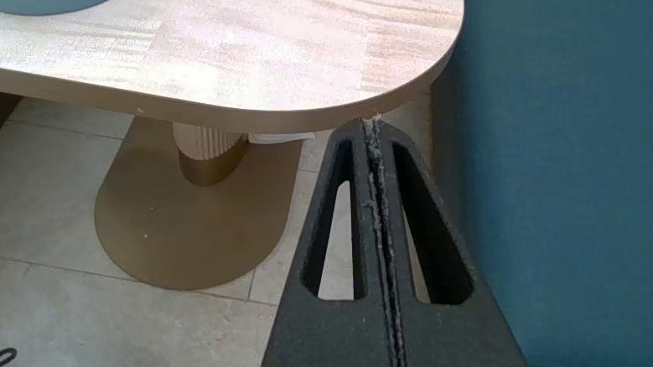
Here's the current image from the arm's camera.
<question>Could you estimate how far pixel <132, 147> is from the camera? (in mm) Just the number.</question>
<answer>1182</answer>
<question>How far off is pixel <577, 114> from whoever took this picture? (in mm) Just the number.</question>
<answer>807</answer>
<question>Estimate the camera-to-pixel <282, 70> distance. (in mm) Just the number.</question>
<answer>327</answer>
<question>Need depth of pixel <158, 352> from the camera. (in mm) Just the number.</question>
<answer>943</answer>
